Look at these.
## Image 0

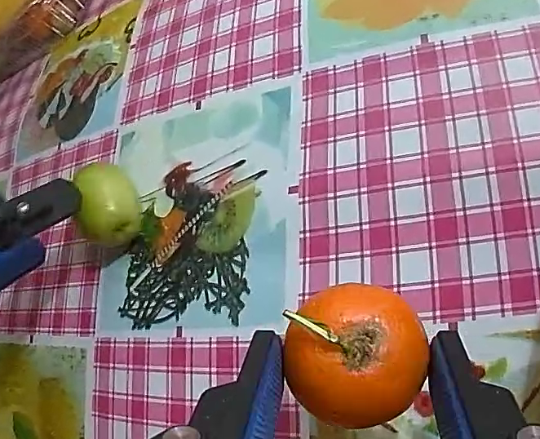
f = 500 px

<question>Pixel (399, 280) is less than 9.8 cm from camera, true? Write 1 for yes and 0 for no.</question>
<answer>0</answer>
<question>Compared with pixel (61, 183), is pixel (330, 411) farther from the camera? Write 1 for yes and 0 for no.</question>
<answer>0</answer>
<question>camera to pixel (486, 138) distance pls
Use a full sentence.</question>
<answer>The distance from the camera to pixel (486, 138) comes out to 18.3 cm.</answer>
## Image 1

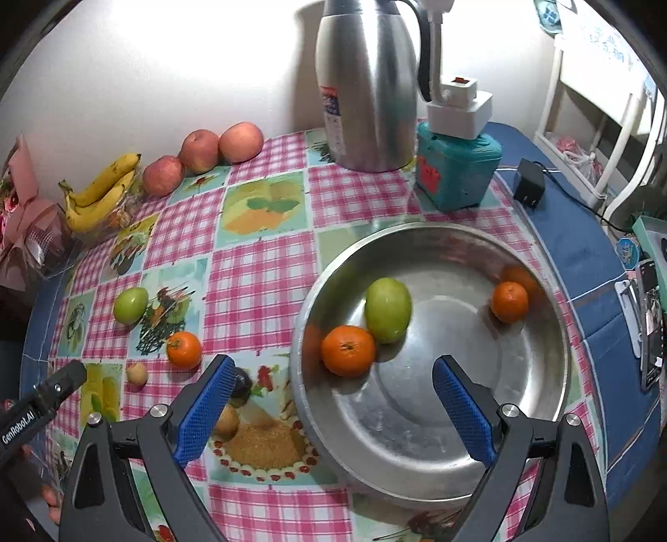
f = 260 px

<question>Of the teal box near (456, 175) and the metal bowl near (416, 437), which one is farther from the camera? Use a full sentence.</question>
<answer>As for the metal bowl near (416, 437) and the teal box near (456, 175), the farther away is the teal box.</answer>
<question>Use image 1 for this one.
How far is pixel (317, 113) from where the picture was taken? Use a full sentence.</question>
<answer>In camera coordinates, pixel (317, 113) has a depth of 37.5 cm.</answer>
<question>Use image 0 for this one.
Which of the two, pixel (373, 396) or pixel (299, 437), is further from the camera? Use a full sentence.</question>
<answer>Of pixel (373, 396) and pixel (299, 437), the more distant from the viewpoint is pixel (299, 437).</answer>
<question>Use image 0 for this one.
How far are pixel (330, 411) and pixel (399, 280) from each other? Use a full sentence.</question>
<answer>The 3D distance between pixel (330, 411) and pixel (399, 280) comes to 8.3 cm.</answer>
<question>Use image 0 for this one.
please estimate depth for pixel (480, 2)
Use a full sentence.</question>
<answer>Pixel (480, 2) lies at roughly 20.1 cm from the camera.</answer>
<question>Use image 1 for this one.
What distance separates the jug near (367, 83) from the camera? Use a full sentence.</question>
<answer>The depth of the jug near (367, 83) is 21.3 cm.</answer>
